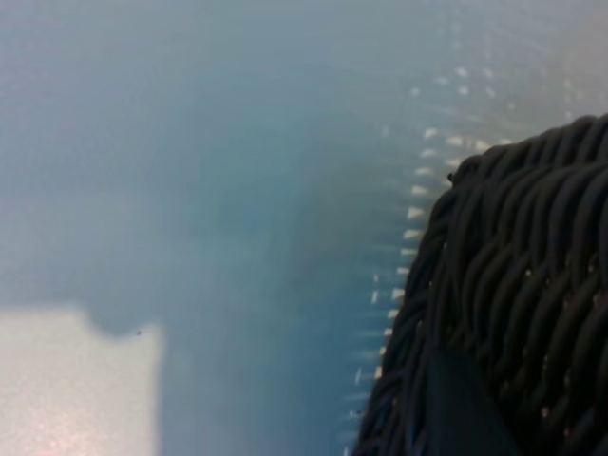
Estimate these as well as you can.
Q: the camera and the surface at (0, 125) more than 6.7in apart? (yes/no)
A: No
